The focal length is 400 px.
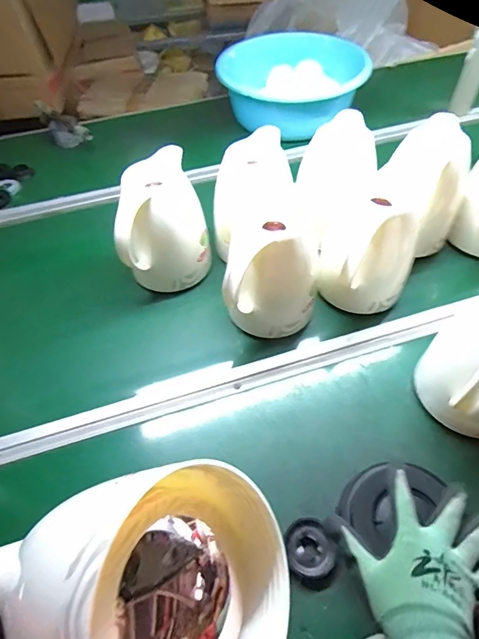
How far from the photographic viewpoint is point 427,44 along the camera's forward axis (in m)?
1.501

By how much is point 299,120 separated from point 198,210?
1.586 feet

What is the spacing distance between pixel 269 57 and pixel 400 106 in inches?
16.69

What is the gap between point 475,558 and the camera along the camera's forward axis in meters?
0.395

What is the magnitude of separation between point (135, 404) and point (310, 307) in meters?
0.322

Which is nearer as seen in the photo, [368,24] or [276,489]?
[276,489]

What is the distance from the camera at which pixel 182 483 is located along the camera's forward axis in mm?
314

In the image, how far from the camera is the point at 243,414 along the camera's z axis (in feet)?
2.067

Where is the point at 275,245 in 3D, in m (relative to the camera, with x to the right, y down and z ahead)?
(0.050, -0.102, 0.558)

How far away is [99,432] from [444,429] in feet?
1.679

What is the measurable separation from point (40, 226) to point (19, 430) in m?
0.455

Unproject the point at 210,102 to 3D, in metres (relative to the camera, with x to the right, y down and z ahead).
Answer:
(-0.078, -0.586, 1.093)

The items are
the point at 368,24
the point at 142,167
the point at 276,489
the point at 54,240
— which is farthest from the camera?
the point at 368,24

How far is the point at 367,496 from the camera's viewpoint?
1.663ft

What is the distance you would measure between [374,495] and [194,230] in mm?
491

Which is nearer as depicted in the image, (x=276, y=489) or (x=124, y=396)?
(x=276, y=489)

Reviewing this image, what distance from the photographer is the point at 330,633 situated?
0.461 metres

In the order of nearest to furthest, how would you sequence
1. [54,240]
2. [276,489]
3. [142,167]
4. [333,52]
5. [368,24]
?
1. [276,489]
2. [142,167]
3. [54,240]
4. [333,52]
5. [368,24]

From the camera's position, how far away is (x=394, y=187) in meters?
0.637

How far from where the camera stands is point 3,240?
2.755 feet

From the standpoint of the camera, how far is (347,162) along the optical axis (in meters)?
0.675

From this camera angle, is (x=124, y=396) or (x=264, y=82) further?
(x=264, y=82)

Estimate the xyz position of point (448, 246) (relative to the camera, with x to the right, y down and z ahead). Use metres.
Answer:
(0.423, -0.148, 0.820)
